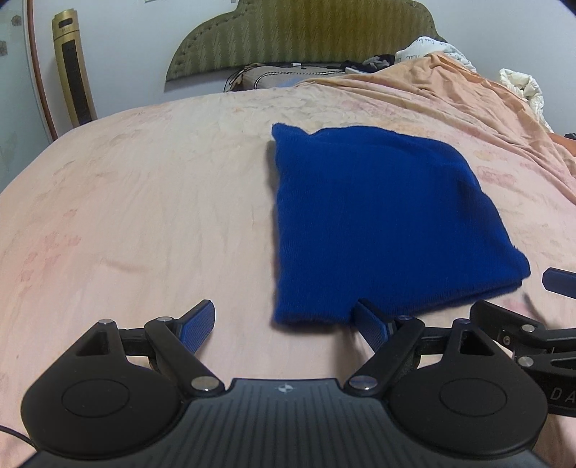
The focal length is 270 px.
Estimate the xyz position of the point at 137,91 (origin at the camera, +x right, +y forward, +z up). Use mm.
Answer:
(-771, 1104, 772)

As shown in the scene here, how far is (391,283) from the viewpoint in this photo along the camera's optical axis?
157 mm

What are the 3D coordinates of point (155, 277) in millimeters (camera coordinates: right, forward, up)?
(-101, 193, -30)

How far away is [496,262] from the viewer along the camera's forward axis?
16.6cm

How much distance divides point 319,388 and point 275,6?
5.135 ft

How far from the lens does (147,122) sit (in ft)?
1.587

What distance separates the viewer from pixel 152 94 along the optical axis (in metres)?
1.150

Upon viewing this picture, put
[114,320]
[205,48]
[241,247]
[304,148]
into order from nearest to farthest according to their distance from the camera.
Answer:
[114,320] < [241,247] < [304,148] < [205,48]

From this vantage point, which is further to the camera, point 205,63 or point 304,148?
point 205,63

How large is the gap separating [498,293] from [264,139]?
1.129 ft

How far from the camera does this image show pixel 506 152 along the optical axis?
1.169 feet

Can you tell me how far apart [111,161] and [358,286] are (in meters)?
0.407

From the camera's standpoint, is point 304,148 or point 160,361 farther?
point 304,148

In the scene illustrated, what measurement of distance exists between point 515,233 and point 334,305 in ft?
0.773

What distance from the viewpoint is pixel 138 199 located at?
0.892 feet

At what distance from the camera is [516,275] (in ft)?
0.522

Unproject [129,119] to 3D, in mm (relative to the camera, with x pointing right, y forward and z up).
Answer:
(-375, 526, 287)

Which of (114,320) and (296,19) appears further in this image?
(296,19)

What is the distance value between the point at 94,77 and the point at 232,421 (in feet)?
5.217

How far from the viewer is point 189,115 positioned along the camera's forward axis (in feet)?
1.609

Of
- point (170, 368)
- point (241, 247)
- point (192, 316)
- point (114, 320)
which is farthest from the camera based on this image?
point (241, 247)

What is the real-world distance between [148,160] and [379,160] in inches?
12.11

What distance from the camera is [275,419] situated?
4.9 cm
